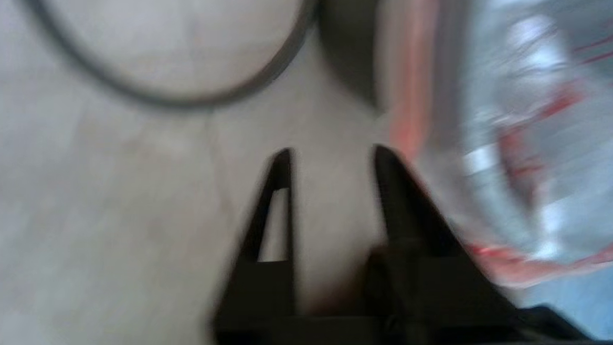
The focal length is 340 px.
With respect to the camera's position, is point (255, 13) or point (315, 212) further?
point (315, 212)

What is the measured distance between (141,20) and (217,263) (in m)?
0.287

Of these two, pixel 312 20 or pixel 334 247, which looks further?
pixel 334 247

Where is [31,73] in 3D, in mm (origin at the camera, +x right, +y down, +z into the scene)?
(-241, -86, 297)

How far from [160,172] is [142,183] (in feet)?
0.070

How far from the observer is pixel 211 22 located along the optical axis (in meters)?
0.320

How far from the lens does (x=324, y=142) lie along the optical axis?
1.332 ft

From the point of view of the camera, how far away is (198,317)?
0.466 metres

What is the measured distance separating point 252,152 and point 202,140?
5.5 centimetres

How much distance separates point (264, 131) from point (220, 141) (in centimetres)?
4.9

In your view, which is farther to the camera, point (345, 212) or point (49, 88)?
point (345, 212)

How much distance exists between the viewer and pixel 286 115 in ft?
1.239

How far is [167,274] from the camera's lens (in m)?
0.419

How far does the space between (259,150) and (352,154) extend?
0.117 meters

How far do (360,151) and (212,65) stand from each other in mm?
201

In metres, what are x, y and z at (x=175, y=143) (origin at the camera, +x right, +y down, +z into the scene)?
(-0.135, -0.030, 0.352)

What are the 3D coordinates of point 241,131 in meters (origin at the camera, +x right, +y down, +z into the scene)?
(-0.070, -0.044, 0.369)

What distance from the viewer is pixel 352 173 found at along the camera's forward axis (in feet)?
1.434

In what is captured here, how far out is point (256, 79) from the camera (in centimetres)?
34.7

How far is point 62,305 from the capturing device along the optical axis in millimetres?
402

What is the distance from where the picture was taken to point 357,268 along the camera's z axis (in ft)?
1.644
